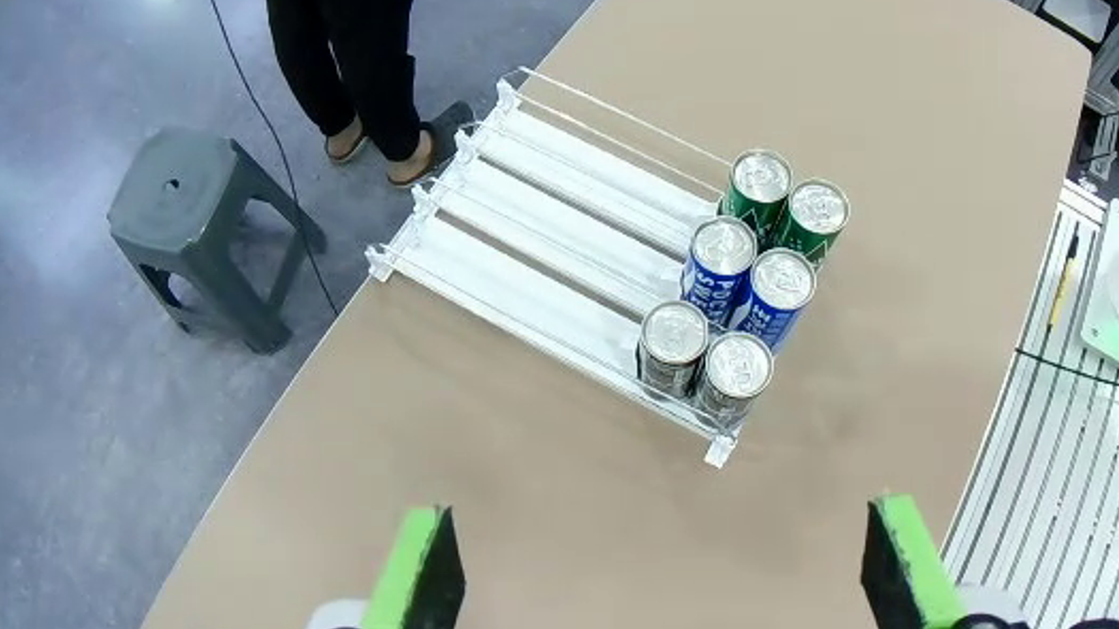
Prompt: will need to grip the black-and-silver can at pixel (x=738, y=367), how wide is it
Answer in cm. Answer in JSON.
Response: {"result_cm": 4.7}

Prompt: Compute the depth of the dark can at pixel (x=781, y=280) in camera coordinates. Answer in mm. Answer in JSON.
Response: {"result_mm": 584}

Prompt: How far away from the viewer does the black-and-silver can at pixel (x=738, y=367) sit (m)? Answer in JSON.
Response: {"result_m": 0.572}

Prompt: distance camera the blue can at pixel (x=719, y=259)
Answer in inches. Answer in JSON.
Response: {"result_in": 23.2}

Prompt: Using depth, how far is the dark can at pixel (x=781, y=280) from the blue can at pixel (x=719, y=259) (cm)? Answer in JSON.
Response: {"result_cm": 5.0}

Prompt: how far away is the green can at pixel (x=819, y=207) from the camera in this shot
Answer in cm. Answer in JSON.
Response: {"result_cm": 61.6}

